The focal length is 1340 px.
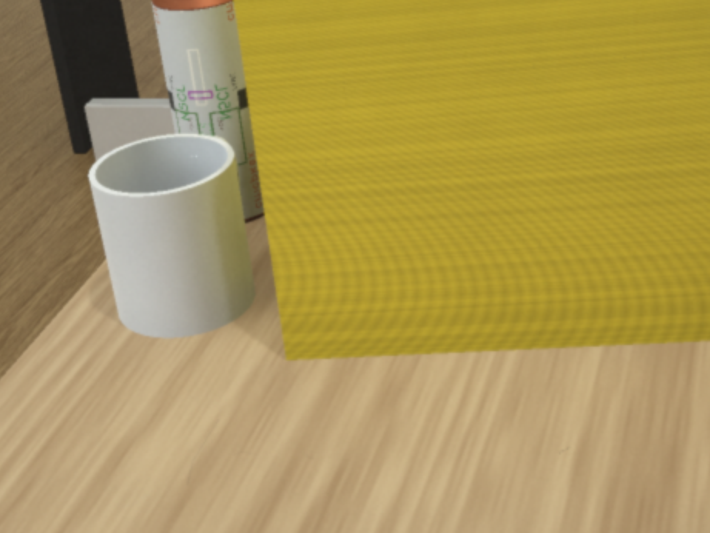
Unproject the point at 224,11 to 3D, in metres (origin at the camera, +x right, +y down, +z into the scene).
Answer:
(-0.069, -0.134, 0.704)

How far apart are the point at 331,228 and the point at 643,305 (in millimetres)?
144

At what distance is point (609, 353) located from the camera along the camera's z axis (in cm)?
61.2

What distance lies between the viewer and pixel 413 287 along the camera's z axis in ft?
1.998

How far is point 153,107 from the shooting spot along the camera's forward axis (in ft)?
9.405

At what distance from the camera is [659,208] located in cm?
58.2

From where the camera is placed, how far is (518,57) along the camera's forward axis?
1.815 ft

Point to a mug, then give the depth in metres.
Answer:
[174, 234], 0.634 metres

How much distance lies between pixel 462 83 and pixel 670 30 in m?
0.085

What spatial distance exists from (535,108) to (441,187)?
5.3cm

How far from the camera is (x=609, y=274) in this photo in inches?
23.61

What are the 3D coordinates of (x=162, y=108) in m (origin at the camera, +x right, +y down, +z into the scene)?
(-0.413, -0.339, 2.862)

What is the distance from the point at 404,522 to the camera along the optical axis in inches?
20.51

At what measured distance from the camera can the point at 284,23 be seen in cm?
55.2
